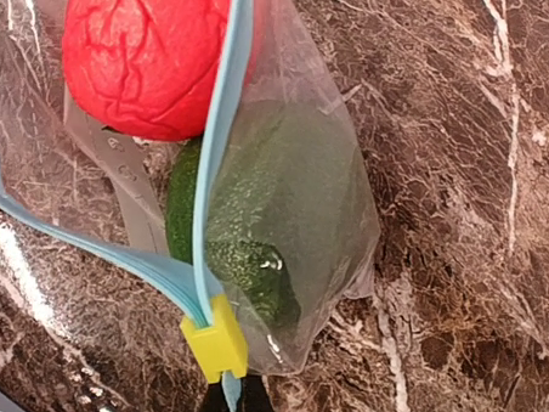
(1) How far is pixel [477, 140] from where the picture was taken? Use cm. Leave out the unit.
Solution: 18.3
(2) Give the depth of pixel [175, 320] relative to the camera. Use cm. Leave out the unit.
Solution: 17.0
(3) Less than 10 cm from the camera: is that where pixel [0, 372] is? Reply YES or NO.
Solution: NO
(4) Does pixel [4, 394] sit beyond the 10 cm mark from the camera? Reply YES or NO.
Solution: YES
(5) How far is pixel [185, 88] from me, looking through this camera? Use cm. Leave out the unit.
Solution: 11.6
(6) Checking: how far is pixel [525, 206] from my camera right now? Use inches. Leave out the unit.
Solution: 7.0
